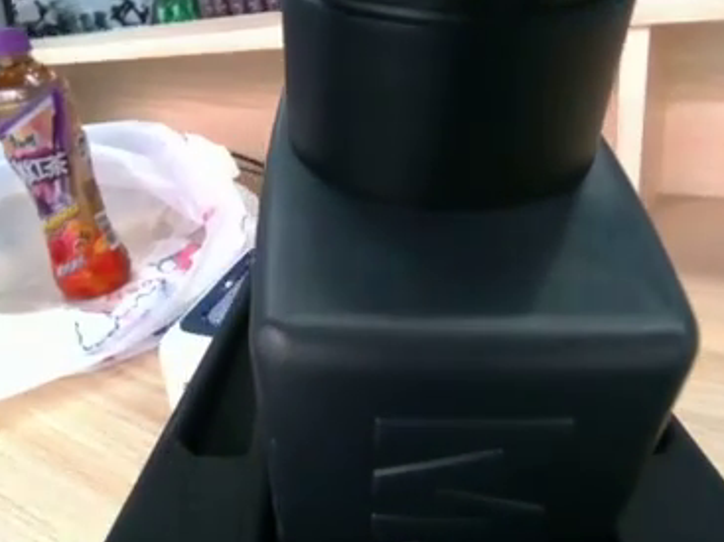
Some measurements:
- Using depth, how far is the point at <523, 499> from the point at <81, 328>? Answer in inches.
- Looks like 17.3 inches.
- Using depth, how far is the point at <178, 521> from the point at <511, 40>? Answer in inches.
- Looks like 2.3 inches.
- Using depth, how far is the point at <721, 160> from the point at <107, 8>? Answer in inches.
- Looks like 162.3 inches.
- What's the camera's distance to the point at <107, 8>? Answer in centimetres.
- About 388.8 centimetres.
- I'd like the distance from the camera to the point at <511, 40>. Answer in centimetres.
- Estimated at 5.4 centimetres.
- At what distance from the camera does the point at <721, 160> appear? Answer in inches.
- That's 19.6 inches.
